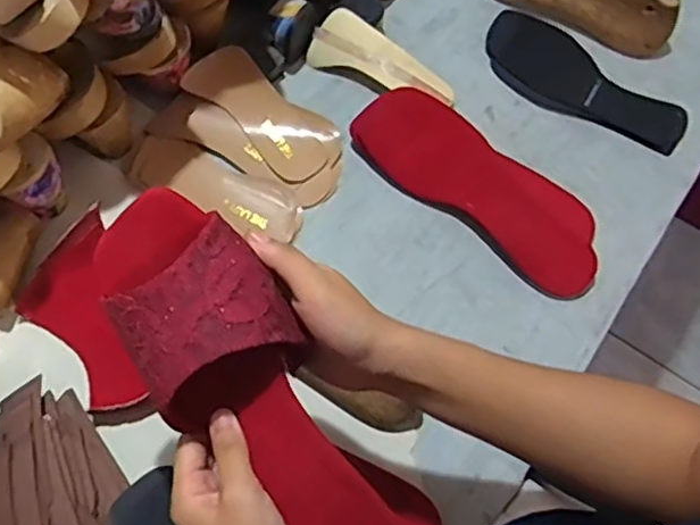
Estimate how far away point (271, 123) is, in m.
0.658
